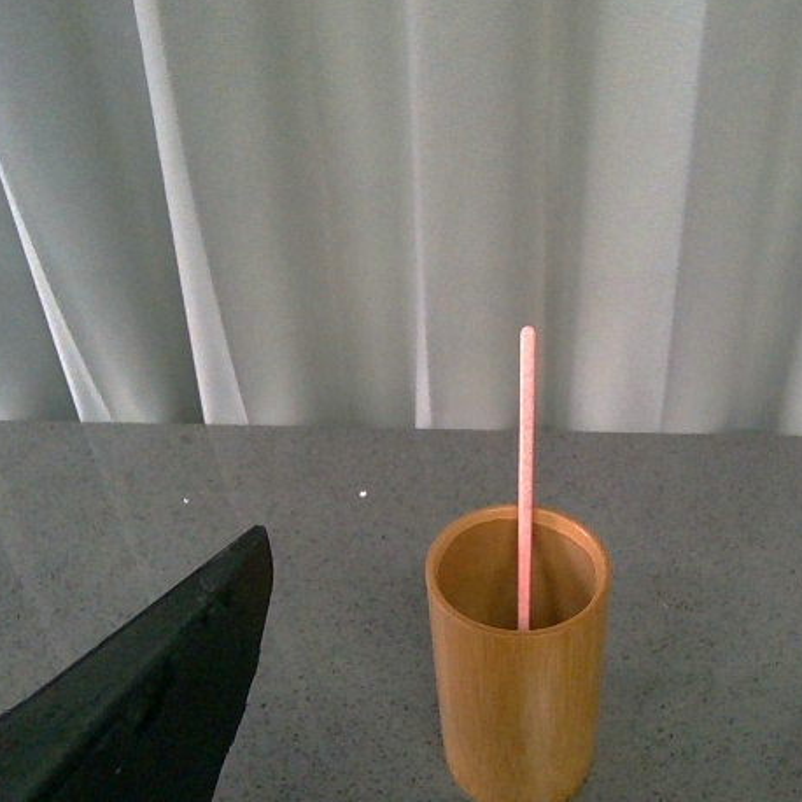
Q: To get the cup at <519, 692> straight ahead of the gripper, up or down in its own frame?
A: Down.
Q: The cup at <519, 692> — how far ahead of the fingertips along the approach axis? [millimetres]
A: Roughly 116 millimetres.
